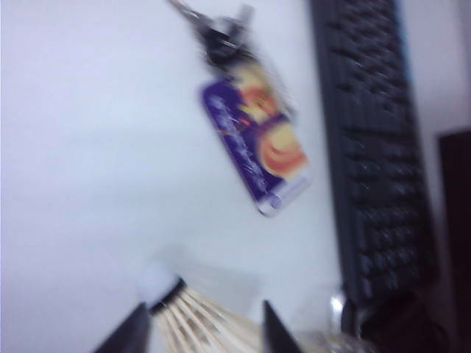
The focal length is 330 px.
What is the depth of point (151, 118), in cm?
22.7
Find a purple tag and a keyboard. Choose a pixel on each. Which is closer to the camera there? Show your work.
Purple tag: at (253, 151), depth ≈ 26.4 cm
Keyboard: at (375, 148), depth ≈ 31.5 cm
Compare the depths: 26.4 < 31.5
Closer to the camera: purple tag
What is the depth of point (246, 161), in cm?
25.9
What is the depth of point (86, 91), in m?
0.21
